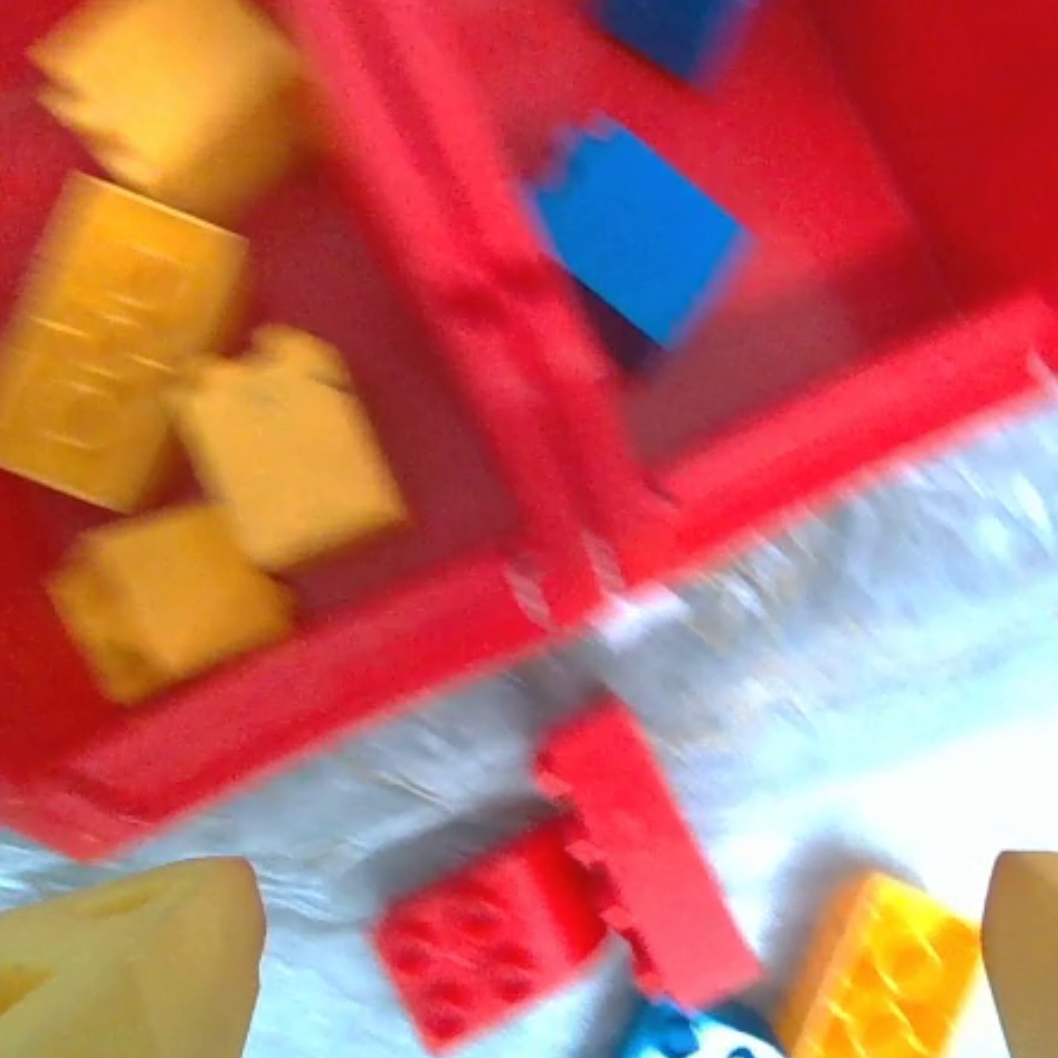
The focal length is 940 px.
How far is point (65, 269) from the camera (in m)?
0.19
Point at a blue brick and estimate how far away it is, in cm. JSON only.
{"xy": [681, 27], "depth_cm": 21.0}
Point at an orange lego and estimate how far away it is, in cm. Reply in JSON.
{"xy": [131, 288], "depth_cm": 19.6}
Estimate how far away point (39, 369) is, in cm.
19.2
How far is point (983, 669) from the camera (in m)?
0.23
